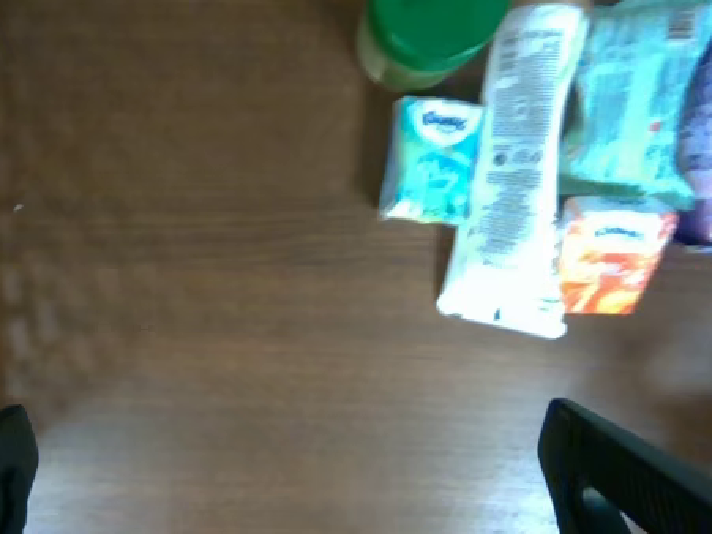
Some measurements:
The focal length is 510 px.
the teal pouch at 436,124 len (cm)	7.3
object width the crinkly orange packet at 618,228 (cm)	5.5
the teal pouch at 436,124 breadth (cm)	5.1
the crinkly orange packet at 618,228 distance to camera (cm)	29.1
